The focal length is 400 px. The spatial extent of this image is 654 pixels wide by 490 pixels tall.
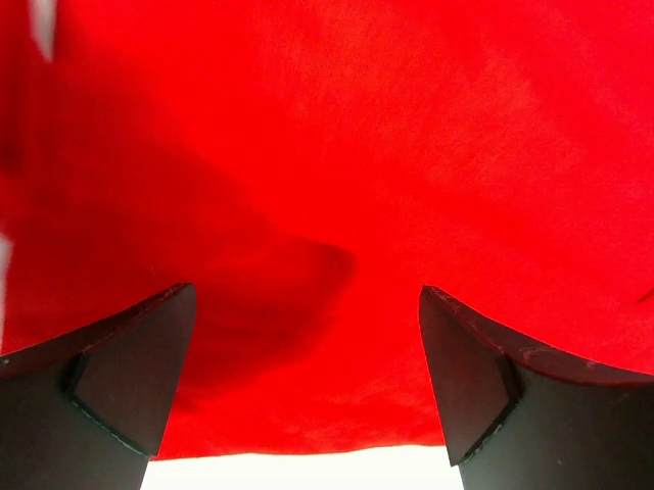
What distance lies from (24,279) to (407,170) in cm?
14.6

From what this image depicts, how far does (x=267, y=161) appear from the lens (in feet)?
0.476

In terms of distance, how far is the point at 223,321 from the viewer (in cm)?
16.7

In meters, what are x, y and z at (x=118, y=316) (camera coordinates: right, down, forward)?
(-0.055, 0.019, 0.109)

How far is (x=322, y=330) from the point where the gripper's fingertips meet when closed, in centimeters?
4.4

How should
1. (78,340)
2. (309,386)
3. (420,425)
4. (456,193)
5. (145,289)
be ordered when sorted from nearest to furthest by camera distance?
1. (78,340)
2. (145,289)
3. (456,193)
4. (309,386)
5. (420,425)

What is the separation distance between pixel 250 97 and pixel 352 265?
82mm

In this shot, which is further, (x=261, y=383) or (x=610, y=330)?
(x=610, y=330)

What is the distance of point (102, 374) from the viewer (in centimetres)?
8.9

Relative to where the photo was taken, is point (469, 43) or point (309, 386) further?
point (309, 386)

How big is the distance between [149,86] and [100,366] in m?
0.084

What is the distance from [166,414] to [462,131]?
0.506 feet

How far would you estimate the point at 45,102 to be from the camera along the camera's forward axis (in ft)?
0.379

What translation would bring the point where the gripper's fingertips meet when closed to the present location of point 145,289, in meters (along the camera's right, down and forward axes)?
(-0.060, -0.002, 0.000)

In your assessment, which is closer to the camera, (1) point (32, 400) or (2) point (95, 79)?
(1) point (32, 400)

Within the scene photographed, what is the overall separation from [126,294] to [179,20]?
0.095 m

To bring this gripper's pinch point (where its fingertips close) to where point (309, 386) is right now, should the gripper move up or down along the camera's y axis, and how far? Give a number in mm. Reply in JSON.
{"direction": "down", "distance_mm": 52}

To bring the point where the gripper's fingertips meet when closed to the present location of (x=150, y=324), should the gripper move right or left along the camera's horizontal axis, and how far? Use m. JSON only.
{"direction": "left", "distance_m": 0.042}

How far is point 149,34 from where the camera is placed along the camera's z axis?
0.118m

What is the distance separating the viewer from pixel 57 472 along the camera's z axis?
0.254ft

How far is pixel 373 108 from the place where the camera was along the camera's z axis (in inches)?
5.93

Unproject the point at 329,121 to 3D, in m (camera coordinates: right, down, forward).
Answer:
(0.004, -0.046, 0.147)

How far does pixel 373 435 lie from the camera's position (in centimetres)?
23.6

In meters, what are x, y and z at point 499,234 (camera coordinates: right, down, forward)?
(0.090, -0.007, 0.199)

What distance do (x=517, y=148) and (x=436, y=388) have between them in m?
0.117

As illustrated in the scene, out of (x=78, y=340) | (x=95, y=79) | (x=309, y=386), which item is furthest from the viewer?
(x=309, y=386)

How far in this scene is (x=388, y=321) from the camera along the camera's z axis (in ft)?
0.656
